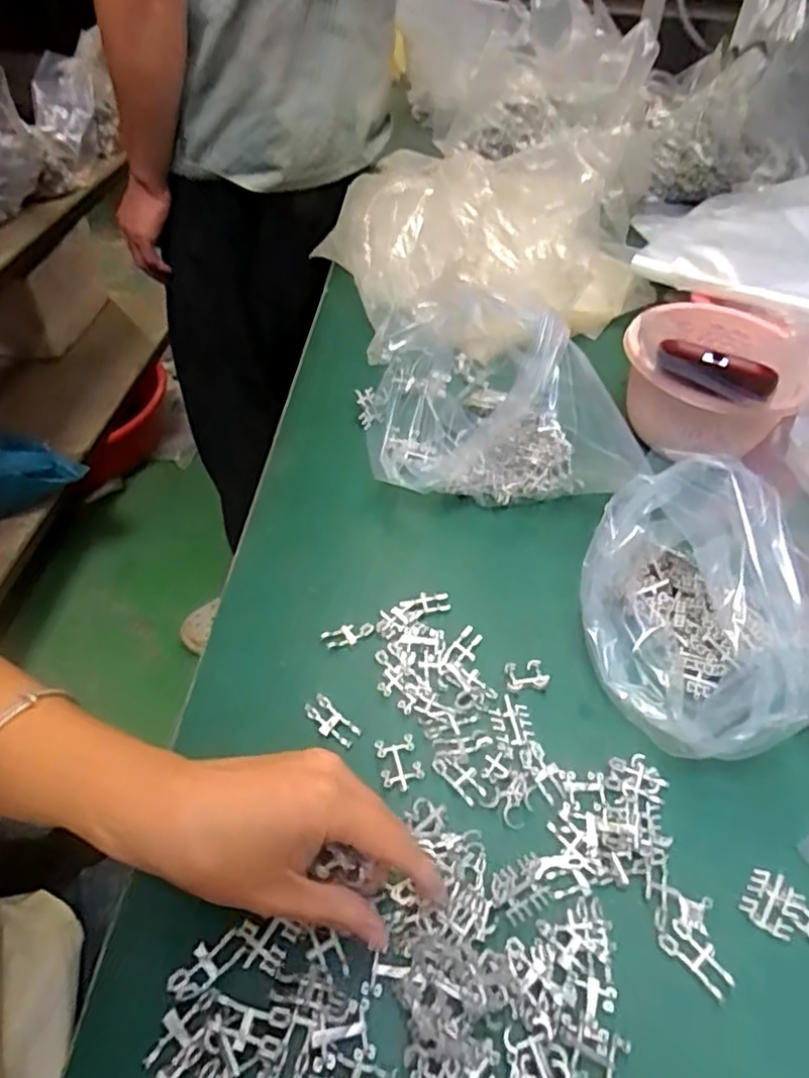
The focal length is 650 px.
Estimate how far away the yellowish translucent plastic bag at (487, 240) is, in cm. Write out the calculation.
Endpoints: (316, 253), (628, 221)
Physical span ≈ 34.0 cm
Apparent span = √((628 − 316)² + (253 − 221)²) = 314 px
Distance = focal length × physical span / apparent span = 650 × 34.0 / 314 = 70.4 cm
